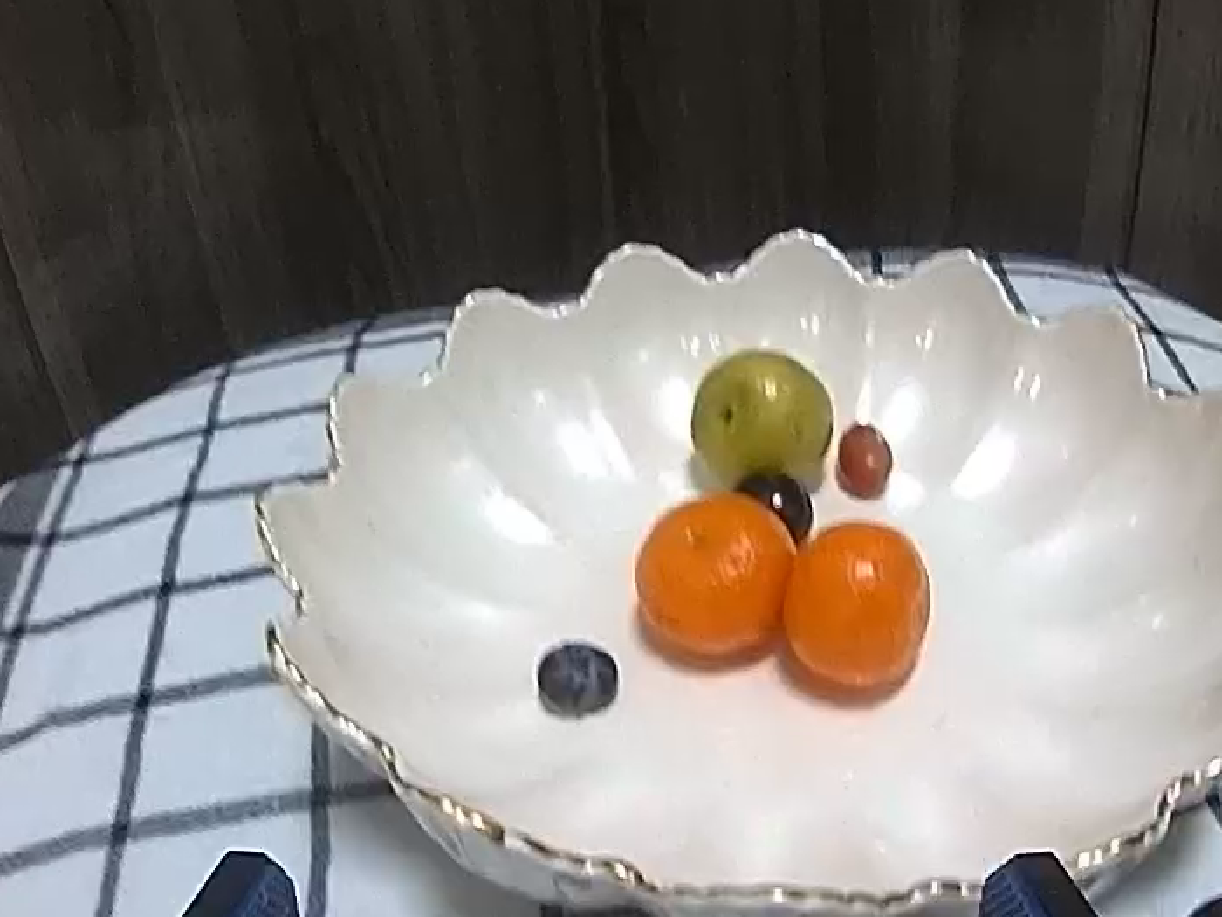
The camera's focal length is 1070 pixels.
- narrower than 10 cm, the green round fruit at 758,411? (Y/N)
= Y
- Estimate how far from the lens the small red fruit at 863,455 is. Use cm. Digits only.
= 36.1
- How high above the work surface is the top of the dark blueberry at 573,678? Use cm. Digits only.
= 1.7
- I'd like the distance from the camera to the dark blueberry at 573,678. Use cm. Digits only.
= 29.1
